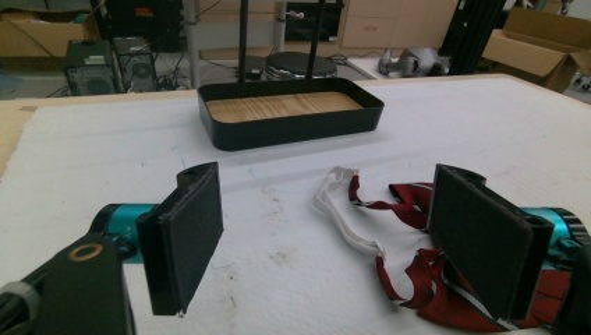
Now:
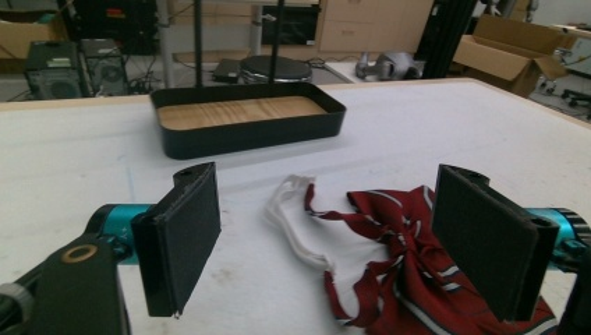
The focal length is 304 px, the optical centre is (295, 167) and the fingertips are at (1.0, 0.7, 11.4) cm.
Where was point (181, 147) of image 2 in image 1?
[229, 139]
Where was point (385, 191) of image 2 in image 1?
[428, 184]
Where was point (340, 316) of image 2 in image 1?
[394, 297]
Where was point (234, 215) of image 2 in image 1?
[285, 203]
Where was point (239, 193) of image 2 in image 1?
[287, 183]
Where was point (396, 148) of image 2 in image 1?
[434, 143]
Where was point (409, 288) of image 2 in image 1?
[458, 274]
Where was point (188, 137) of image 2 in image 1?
[235, 130]
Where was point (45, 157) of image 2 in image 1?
[107, 147]
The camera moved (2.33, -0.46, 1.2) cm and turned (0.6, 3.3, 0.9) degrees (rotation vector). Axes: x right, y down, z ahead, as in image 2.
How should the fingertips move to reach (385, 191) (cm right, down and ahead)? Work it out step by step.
Same point in image 1: (428, 184)
Lens distortion: small
Without the rotation = (428, 184) rotated by (-0.6, -3.3, -0.9) degrees = (408, 185)
Disparity in x = 408 - 385 = 23 px
Pixels from centre = 408 - 295 = 113 px
Depth = (focal length * move right - pixels from centre * move ahead) / disparity = (304 * 2.33 - 113 * 1.2) / 23 = (708.32 - 135.6) / 23 = 572.72 / 23 = 24.9 cm
Right of the camera = (x - centre x) * depth / focal length = (385 - 295) * 24.9 / 304 = 7.4 cm
Down from the camera = (y - centre y) * depth / focal length = (191 - 167) * 24.9 / 304 = 2.0 cm
Offset = (right, down, depth) - fingertips = (7.4, 2.0, 24.9) - (1.0, 0.7, 11.4) = (6.4, 1.3, 13.5) cm
If I closed now, would that point be between the fingertips? no
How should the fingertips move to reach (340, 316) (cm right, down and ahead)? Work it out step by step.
Same point in image 1: (394, 297)
Lens distortion: small
Without the rotation = (394, 297) rotated by (-0.6, -3.3, -0.9) degrees = (377, 297)
Disparity in x = 377 - 340 = 37 px
Pixels from centre = 377 - 295 = 82 px
Depth = (focal length * move right - pixels from centre * move ahead) / disparity = (304 * 2.33 - 82 * 1.2) / 37 = (708.32 - 98.4) / 37 = 609.92 / 37 = 16.5 cm
Right of the camera = (x - centre x) * depth / focal length = (340 - 295) * 16.5 / 304 = 2.4 cm
Down from the camera = (y - centre y) * depth / focal length = (316 - 167) * 16.5 / 304 = 8.1 cm
Offset = (right, down, depth) - fingertips = (2.4, 8.1, 16.5) - (1.0, 0.7, 11.4) = (1.4, 7.4, 5.1) cm
If I closed now, would that point be between the fingertips? no
